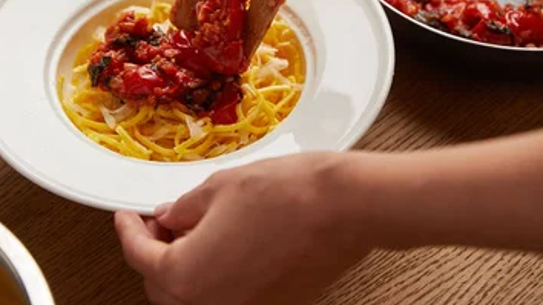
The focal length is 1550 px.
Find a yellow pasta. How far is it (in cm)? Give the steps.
Location: (175, 120)
Endpoints: (71, 120), (301, 86)
Apparent size = sqrt((301 - 71)**2 + (120 - 86)**2) = 232 px
Actual size ~ 12.8 cm
Depth = focal length * actual size / apparent size = 1550 * 12.8 / 232 = 85.5 cm
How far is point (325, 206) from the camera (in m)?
0.698
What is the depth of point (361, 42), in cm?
85.9
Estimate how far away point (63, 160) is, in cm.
80.4
